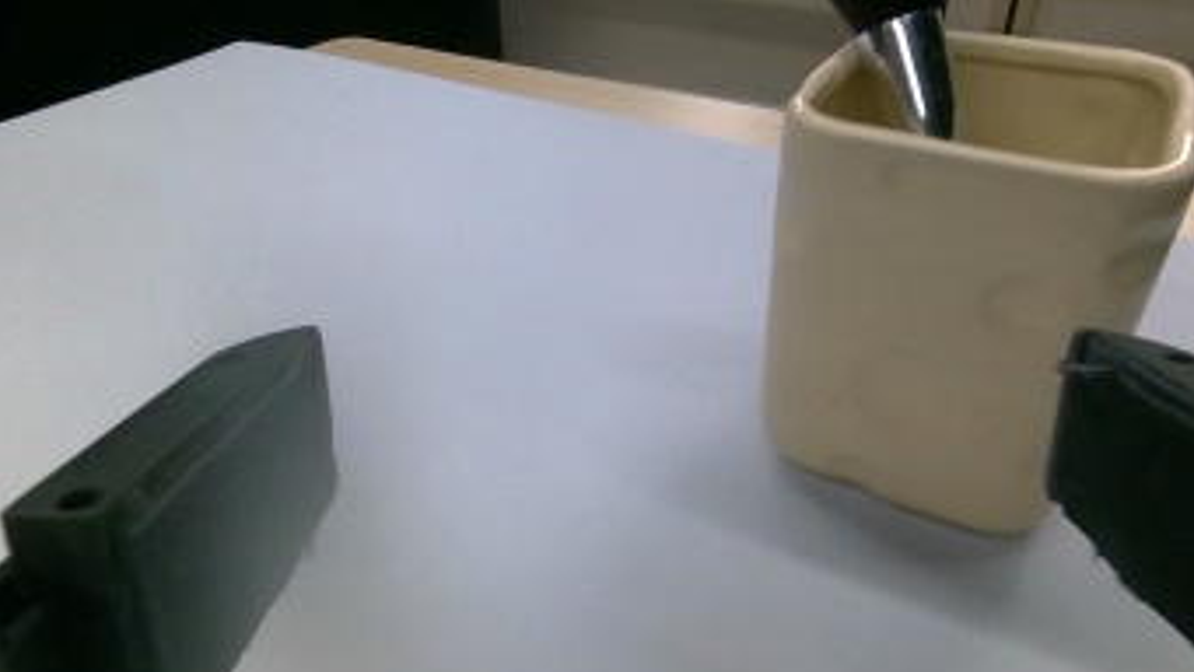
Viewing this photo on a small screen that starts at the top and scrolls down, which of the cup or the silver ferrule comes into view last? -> The cup
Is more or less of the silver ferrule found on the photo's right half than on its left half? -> More
